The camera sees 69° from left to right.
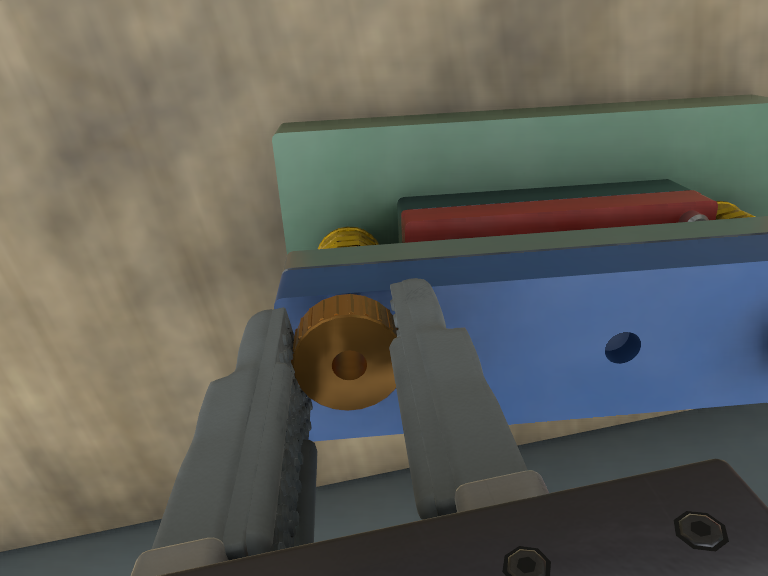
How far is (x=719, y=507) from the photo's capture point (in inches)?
2.29

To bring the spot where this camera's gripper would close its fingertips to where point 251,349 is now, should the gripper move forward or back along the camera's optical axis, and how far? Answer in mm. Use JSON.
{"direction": "back", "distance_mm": 24}

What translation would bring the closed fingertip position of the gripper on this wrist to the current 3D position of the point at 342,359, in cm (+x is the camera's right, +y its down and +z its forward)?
(-0.2, 0.5, -0.4)

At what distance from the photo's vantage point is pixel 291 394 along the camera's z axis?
128 mm

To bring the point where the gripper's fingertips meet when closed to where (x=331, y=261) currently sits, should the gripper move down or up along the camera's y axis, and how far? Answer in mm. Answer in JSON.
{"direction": "up", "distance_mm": 23}

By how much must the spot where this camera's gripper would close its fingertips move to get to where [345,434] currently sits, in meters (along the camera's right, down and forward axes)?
(-0.004, 0.037, 0.043)

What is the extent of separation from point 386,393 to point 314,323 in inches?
1.05

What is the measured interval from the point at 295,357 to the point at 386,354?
0.022 meters

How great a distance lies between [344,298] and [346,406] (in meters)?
0.028

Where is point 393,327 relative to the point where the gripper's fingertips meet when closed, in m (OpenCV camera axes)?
(0.012, -0.004, -0.013)

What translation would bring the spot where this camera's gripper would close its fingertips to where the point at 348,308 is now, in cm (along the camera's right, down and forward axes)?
(0.1, -0.9, -1.7)

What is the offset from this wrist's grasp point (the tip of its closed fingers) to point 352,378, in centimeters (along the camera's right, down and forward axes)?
(0.2, 0.9, -1.1)

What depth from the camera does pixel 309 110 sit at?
272 millimetres

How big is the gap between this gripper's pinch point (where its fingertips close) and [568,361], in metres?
0.081

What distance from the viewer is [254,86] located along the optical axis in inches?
10.47

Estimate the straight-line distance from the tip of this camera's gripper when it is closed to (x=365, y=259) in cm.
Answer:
4.9

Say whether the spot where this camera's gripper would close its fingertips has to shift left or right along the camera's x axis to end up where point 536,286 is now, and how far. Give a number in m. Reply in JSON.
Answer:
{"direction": "right", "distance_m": 0.057}

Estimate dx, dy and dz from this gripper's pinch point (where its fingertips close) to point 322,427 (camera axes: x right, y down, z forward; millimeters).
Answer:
(-12, 34, 41)

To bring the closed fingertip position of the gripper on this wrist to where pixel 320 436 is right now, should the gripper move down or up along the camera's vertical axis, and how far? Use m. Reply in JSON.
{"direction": "down", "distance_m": 0.038}

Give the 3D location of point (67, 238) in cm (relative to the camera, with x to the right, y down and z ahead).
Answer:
(-16.4, -2.6, 29.1)
